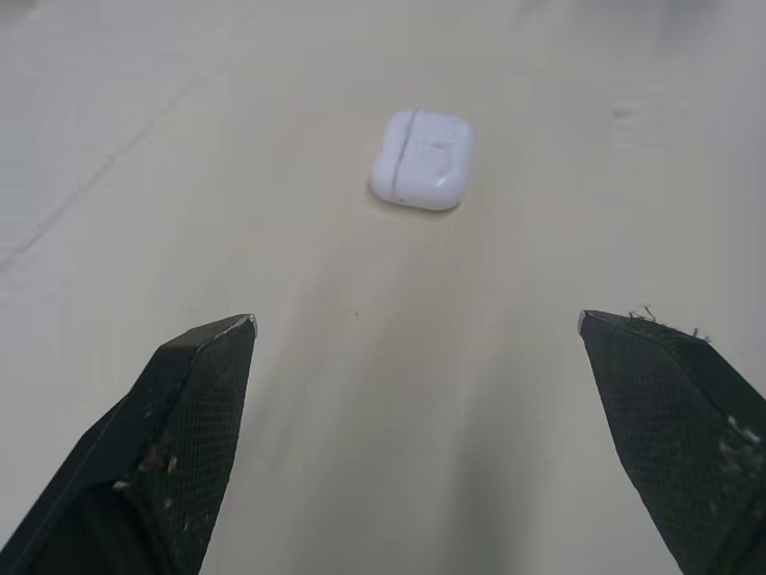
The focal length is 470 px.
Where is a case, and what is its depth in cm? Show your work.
Pixel: (421, 158)
Edge pixels: (381, 151), (469, 168)
Span in the image = sqrt((469 - 381)^2 + (168 - 151)^2) = 90 px
Actual span: about 4.2 cm
Distance from the camera = focal length * actual span / span in the image = 470 * 4.2 / 90 = 21.9 cm
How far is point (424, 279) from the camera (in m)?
0.202
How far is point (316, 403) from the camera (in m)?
0.173
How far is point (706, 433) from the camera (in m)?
0.063
